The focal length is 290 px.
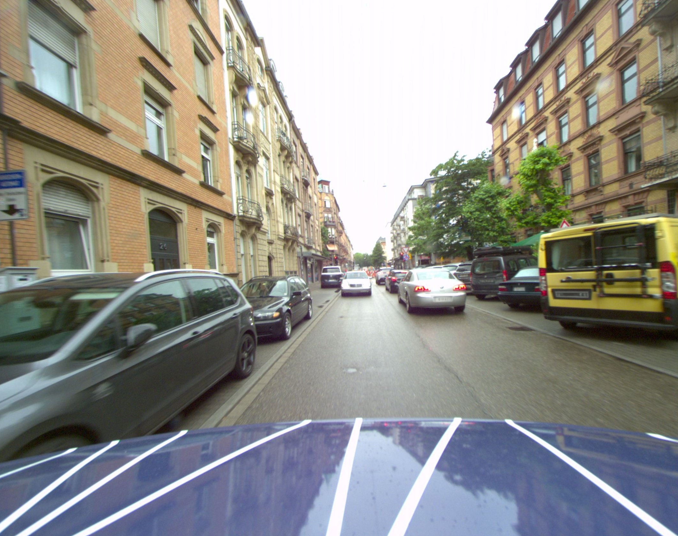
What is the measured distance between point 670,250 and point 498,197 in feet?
71.9

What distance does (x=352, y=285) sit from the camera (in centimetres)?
1648

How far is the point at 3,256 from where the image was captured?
5.03 metres

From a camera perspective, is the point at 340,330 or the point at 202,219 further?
the point at 202,219

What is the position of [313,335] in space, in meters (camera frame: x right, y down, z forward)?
(-0.63, 1.75, 7.60)

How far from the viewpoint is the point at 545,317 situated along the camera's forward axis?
5648 millimetres

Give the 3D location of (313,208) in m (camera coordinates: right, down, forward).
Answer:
(-3.07, -7.44, 37.09)

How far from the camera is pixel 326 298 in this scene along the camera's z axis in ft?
56.7

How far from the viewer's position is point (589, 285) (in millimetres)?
5073

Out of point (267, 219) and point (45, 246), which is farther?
point (267, 219)

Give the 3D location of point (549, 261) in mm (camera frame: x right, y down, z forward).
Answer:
(4343, -138, 5714)

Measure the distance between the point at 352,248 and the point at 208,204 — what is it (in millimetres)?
52450

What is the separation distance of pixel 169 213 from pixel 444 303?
28.9 ft

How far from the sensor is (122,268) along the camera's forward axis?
7.48 meters

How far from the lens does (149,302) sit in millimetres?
2926

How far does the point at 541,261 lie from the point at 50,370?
23.4 feet

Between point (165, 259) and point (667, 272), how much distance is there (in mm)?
11541

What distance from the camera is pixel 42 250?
5962 mm

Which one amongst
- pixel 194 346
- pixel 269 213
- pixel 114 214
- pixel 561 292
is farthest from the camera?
pixel 269 213

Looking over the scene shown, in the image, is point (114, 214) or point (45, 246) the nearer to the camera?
point (45, 246)

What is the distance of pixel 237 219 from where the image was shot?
554 inches

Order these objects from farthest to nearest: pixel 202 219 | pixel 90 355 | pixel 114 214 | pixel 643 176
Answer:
pixel 643 176
pixel 202 219
pixel 114 214
pixel 90 355

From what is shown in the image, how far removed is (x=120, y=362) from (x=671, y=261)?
274 inches
